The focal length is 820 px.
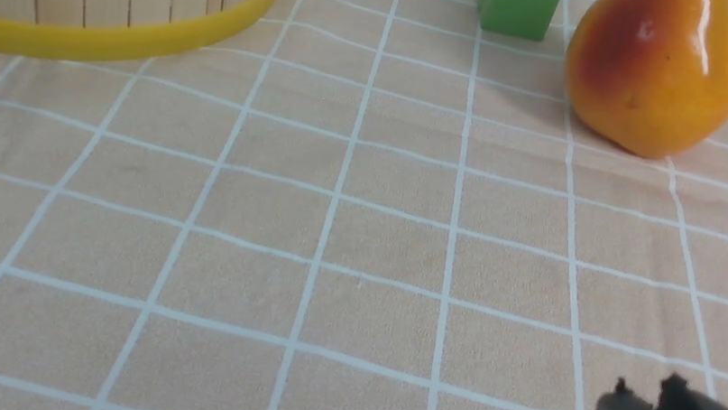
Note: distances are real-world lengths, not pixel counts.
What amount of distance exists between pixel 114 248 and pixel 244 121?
93 millimetres

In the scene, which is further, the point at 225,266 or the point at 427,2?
the point at 427,2

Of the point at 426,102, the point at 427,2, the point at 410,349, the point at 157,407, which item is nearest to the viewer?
the point at 157,407

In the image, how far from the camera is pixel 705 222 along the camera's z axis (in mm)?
361

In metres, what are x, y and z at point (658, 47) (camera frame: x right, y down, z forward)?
(0.122, -0.065, 0.353)

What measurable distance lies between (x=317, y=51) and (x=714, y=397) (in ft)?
0.762

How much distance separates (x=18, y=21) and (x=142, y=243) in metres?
0.125

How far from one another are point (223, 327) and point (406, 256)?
0.078 metres

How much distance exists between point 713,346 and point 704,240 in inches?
2.40

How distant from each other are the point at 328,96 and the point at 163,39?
79mm

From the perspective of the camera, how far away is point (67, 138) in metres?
0.319

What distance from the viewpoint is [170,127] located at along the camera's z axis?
336 millimetres

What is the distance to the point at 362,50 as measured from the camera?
413mm

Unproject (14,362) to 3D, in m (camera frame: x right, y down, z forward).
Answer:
(-0.104, 0.047, 0.238)

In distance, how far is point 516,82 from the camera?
0.418 meters

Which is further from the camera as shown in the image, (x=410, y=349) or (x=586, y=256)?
(x=586, y=256)

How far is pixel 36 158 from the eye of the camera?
30.6cm

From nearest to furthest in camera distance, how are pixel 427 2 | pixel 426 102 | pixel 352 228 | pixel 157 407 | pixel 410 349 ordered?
1. pixel 157 407
2. pixel 410 349
3. pixel 352 228
4. pixel 426 102
5. pixel 427 2

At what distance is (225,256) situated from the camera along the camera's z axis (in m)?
0.288

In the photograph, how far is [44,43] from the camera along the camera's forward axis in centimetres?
34.9

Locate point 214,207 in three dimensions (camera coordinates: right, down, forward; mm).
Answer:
(-56, 1, 306)

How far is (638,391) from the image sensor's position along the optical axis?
279mm

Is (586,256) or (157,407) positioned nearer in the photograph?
(157,407)
